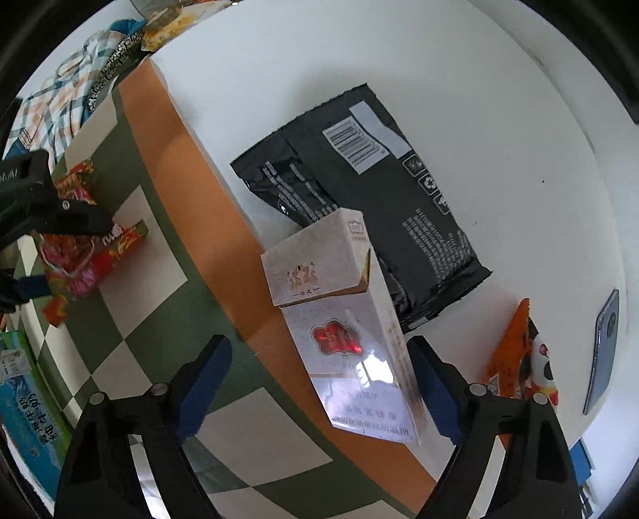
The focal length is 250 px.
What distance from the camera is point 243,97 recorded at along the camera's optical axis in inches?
4.15

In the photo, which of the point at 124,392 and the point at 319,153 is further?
the point at 124,392

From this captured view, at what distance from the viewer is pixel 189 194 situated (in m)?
0.109

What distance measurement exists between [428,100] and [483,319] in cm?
12.3

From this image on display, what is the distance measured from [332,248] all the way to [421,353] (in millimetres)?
54

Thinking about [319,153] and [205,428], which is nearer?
[319,153]

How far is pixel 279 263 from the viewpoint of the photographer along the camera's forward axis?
3.74 inches

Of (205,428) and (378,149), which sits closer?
(378,149)

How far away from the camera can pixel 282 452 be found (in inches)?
4.53

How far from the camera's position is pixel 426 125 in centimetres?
10.3

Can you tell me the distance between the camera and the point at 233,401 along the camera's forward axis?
11.4 cm

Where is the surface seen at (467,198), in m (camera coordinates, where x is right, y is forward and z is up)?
(0.076, 0.105, 0.037)

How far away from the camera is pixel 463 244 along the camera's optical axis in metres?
0.095

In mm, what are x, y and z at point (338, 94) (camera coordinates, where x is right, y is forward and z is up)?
(11, 104, 92)

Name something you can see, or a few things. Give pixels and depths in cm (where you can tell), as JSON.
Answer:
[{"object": "white carton", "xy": [340, 319], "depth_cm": 8.2}, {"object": "black pouch", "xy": [380, 192], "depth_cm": 9.4}, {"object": "white table", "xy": [439, 60]}, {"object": "orange panda packet", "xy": [515, 351], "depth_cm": 9.7}, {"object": "phone", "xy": [605, 351]}, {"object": "blue-green box", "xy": [28, 407]}]

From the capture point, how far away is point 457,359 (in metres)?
0.109

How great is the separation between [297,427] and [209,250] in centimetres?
10.3

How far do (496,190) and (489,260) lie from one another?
0.131 feet
